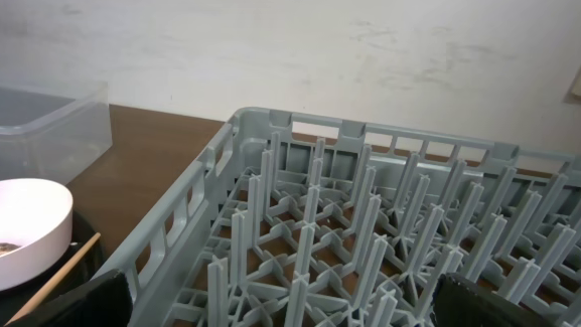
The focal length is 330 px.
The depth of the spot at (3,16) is 0.62 m.
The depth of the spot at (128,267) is 0.19 m.
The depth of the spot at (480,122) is 0.57 m.
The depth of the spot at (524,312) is 0.07 m.
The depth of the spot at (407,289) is 0.30 m.
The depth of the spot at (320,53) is 0.57 m.
